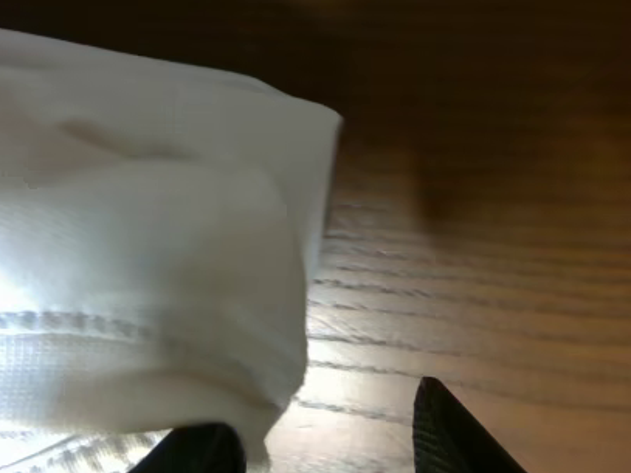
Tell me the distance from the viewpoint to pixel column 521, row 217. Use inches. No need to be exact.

5

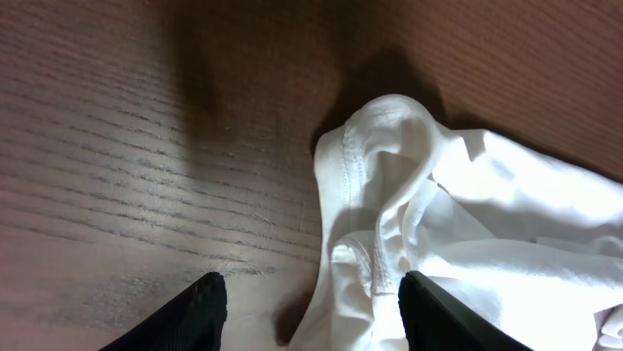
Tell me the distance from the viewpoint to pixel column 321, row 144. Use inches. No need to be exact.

6

